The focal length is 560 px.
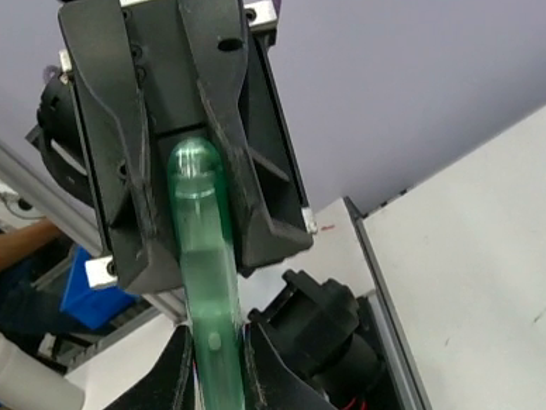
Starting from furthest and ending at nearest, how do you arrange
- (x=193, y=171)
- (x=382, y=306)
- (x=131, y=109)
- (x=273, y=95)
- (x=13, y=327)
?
(x=13, y=327) → (x=382, y=306) → (x=273, y=95) → (x=131, y=109) → (x=193, y=171)

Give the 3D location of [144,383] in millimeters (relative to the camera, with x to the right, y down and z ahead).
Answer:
(-24, 33, 98)

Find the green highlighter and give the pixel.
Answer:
[206, 234]

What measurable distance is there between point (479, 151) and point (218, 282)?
63.1cm

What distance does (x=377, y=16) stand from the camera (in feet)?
2.149

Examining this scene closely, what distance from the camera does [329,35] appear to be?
661mm

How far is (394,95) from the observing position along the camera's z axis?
707mm

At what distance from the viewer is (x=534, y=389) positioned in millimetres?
451

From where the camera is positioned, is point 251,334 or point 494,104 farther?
point 494,104

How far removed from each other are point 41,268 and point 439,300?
1.223m

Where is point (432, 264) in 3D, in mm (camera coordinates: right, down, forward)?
(173, 65, 614)

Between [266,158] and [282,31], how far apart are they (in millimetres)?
512

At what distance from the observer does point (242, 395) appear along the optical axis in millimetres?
124

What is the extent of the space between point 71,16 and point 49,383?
0.773m

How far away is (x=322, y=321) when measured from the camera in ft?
1.533

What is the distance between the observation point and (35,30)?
24.56 inches

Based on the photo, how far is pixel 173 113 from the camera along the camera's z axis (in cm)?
17.9

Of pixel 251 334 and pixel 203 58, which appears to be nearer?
pixel 251 334
